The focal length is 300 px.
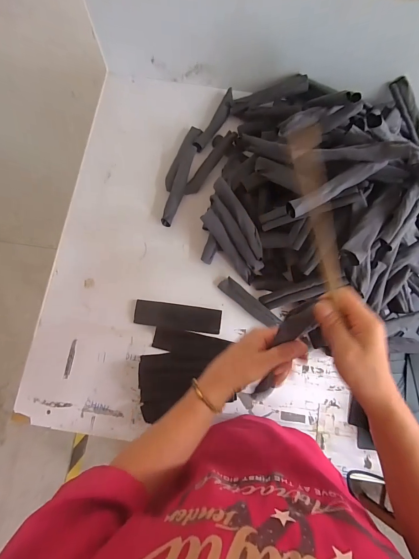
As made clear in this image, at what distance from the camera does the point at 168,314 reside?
64.8 centimetres

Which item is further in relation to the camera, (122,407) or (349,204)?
(122,407)

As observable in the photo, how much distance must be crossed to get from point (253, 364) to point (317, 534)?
0.176 m

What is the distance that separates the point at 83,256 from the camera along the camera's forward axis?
67.2 centimetres

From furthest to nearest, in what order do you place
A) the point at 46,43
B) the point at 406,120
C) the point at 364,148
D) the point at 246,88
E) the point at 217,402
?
the point at 46,43, the point at 246,88, the point at 406,120, the point at 364,148, the point at 217,402

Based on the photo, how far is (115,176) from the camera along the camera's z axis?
2.377 feet

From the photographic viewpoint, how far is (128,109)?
2.600 feet

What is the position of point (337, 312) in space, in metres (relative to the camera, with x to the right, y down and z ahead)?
(0.145, 0.037, 0.334)

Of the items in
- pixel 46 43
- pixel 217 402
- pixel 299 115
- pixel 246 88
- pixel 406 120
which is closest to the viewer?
pixel 217 402

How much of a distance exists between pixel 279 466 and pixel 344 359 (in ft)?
0.555

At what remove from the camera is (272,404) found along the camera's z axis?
617 mm

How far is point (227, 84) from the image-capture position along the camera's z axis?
2.565 ft

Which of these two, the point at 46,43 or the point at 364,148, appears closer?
the point at 364,148

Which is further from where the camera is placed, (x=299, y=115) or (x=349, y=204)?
(x=299, y=115)

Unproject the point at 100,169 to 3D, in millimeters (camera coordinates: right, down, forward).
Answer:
(-267, -272, 725)

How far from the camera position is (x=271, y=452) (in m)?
0.413

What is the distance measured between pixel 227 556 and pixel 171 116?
34.87 inches

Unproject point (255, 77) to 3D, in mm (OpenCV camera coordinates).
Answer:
(122, -538, 788)

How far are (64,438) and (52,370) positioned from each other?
2.991ft

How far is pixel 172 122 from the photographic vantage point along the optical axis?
807mm

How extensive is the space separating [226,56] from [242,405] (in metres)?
0.894

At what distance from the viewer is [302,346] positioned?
1.242 feet

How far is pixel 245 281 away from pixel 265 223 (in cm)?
13.5
